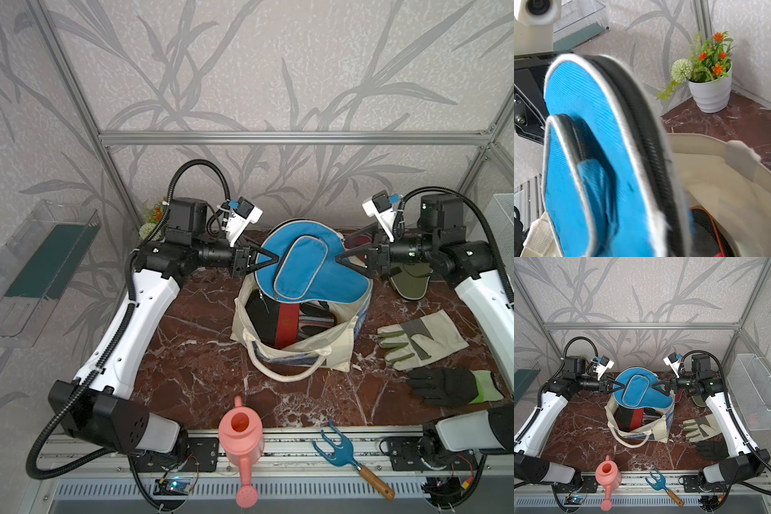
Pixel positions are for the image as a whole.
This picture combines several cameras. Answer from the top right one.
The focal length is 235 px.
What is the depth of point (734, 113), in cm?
69.0
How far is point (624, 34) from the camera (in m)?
0.72
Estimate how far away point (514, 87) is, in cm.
20.9
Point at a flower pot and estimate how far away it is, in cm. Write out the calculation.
Location: (709, 94)
Edge pixels: (694, 99), (730, 88)
Size in the image = √((730 − 694)² + (99 − 88)²) = 38 px
Physical size ≈ 10.4 cm
Distance = focal length × physical size / size in the image = 235 × 10.4 / 38 = 64.3 cm
